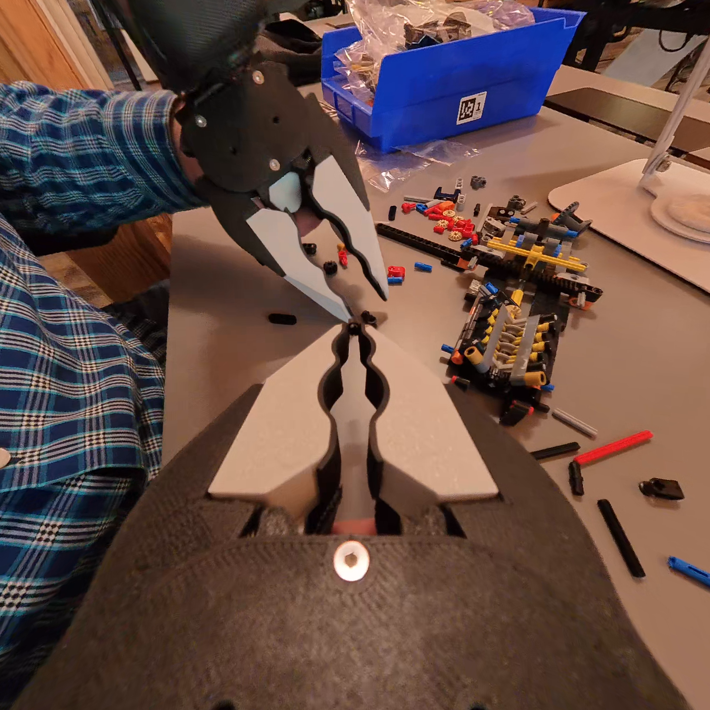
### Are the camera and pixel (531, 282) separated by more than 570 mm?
No.

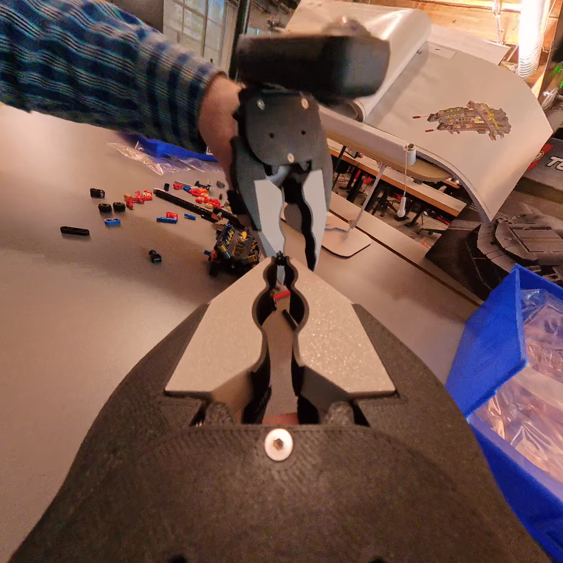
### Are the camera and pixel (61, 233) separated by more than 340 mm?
No.

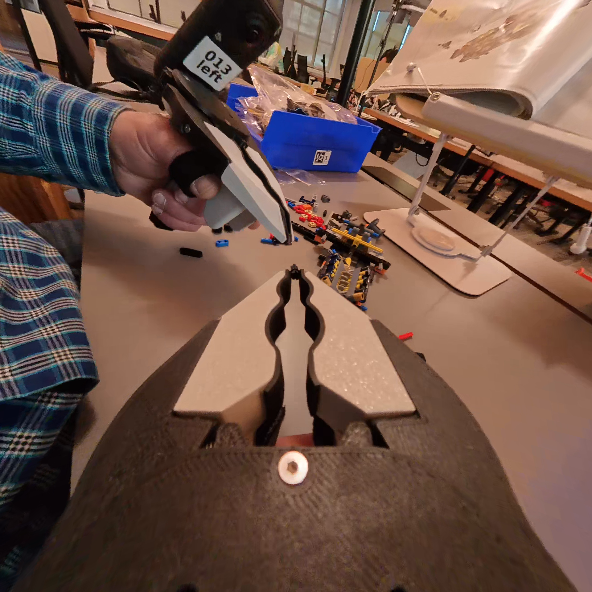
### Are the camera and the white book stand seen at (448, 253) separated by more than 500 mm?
No.

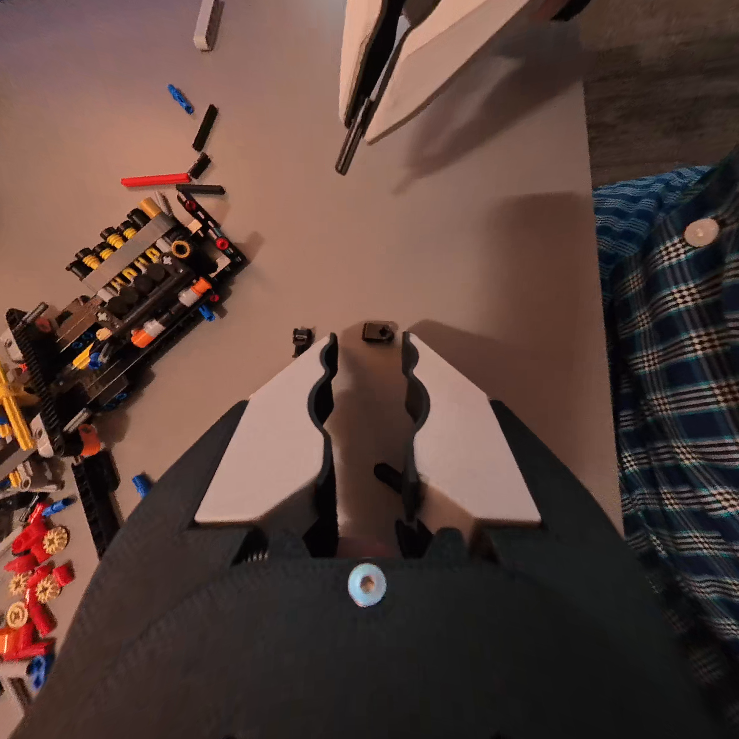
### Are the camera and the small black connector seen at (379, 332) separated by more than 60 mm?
Yes.

